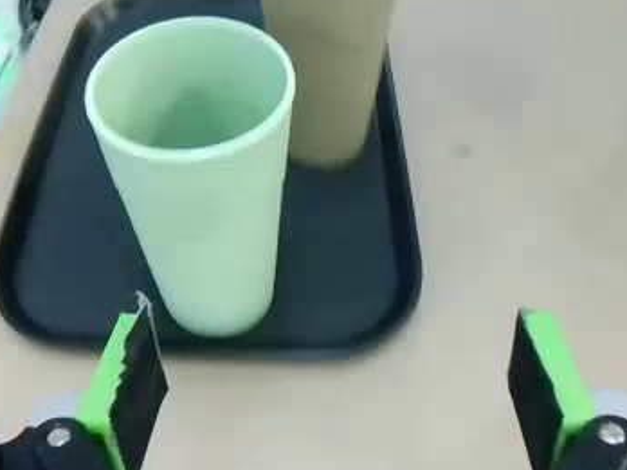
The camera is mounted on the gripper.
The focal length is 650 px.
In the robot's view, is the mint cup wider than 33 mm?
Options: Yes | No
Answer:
Yes
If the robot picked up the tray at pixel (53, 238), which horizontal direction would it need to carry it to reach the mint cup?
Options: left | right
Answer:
right
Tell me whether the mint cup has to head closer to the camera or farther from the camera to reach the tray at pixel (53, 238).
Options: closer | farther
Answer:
farther
